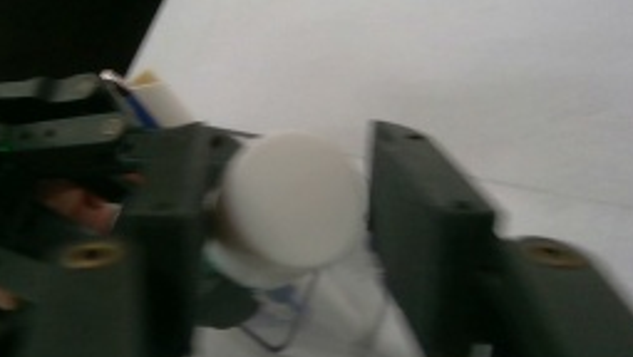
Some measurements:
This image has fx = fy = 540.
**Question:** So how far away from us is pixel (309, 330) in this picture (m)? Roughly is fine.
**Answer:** Around 0.27 meters.

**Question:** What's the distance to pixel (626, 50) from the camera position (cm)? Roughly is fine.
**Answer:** Around 22 centimeters.

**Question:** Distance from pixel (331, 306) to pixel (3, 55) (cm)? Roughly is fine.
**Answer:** Around 126 centimeters.

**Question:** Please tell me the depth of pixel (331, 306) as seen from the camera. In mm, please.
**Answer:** Around 268 millimeters.

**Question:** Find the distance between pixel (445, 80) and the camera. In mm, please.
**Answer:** Around 273 millimeters.

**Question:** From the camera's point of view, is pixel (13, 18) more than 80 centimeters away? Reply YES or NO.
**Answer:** YES.

